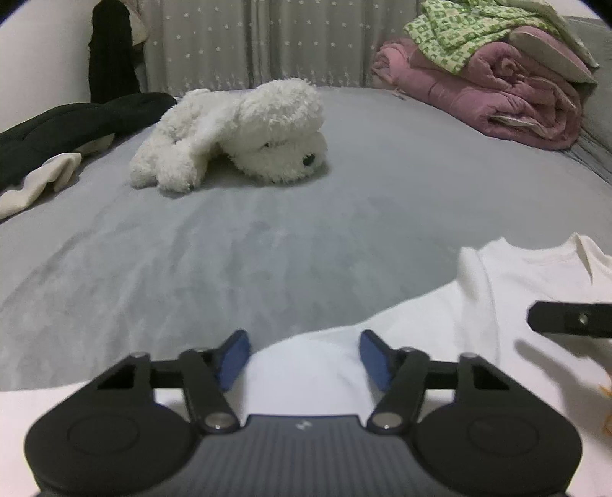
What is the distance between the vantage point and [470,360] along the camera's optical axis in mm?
84

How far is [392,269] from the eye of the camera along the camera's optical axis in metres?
0.203

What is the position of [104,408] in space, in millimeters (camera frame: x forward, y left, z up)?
(56, 53, -37)

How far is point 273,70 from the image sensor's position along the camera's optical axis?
1693mm

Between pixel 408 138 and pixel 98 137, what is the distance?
2.174 ft

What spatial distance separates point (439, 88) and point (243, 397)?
3.220ft

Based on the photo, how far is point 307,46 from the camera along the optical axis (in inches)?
62.95

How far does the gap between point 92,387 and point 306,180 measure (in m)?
0.293

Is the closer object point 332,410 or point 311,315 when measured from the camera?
point 332,410

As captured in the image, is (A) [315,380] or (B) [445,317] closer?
(A) [315,380]

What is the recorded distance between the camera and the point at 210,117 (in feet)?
0.889

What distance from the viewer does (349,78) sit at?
5.818 ft

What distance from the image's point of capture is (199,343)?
15.4 cm

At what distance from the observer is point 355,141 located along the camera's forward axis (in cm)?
43.0

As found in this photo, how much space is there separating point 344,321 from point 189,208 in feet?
0.631

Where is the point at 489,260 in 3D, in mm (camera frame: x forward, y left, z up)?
(198, -152, 7)

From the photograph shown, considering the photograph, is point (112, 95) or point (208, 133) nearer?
point (208, 133)

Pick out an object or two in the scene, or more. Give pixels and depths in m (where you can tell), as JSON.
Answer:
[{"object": "white plush dog", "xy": [237, 134], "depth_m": 0.271}, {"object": "green patterned cloth", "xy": [454, 39]}, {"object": "cream cloth", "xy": [46, 176]}]
